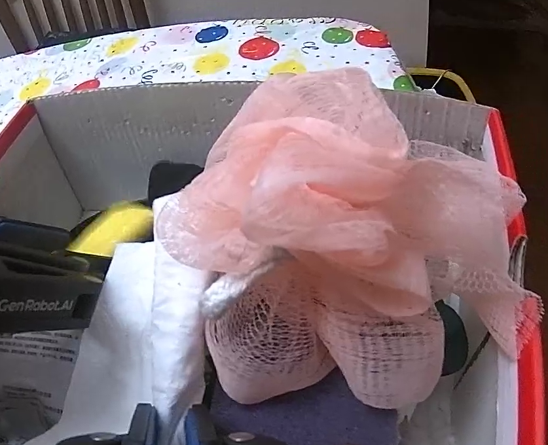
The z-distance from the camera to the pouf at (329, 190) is 12 cm.
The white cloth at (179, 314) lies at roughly 15 cm from the camera.
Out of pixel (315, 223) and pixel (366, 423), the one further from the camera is pixel (366, 423).
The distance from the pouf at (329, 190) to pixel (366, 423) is 9 cm.
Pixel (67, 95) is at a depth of 28 cm.
